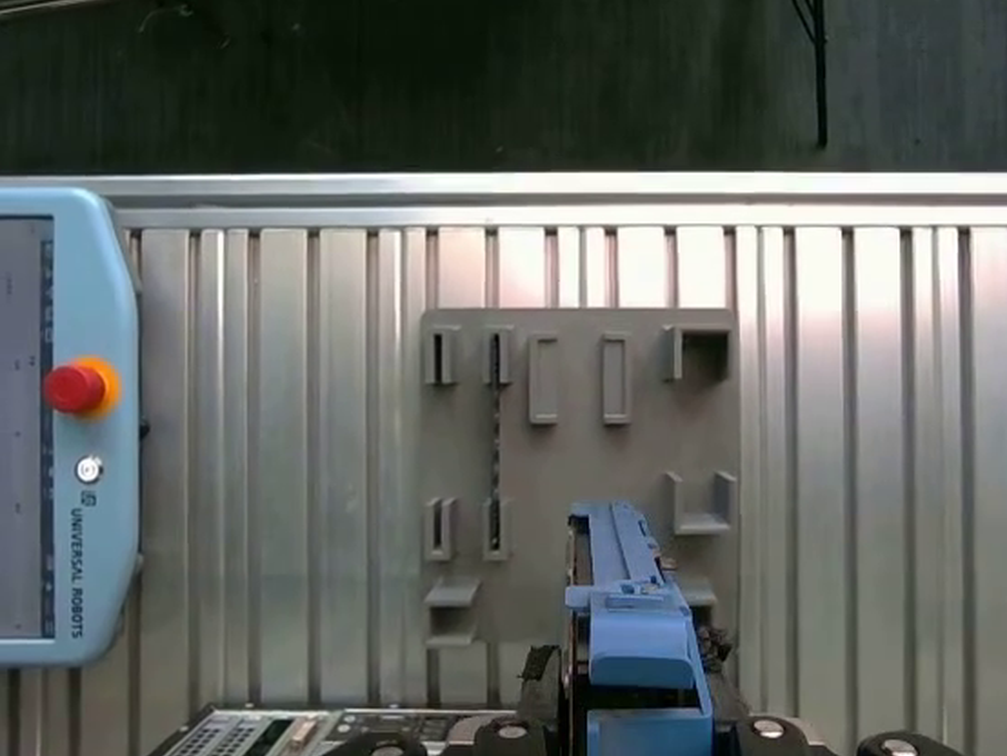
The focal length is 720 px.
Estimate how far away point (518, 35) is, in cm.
130.5
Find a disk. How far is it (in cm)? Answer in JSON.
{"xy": [626, 595], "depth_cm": 14.6}
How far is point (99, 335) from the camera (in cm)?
43.2
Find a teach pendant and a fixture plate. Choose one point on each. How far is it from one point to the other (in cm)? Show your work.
Teach pendant: pixel (62, 426), depth ≈ 43.2 cm
Fixture plate: pixel (580, 460), depth ≈ 46.6 cm
Offset in the image plane ≈ 31.5 cm
Depth offset = 46.6 − 43.2 = 3.4 cm
Total distance = √(offset in the image plane² + depth offset²) = √(31.5² + 3.4²) = 31.7 cm
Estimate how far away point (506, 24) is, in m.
1.306
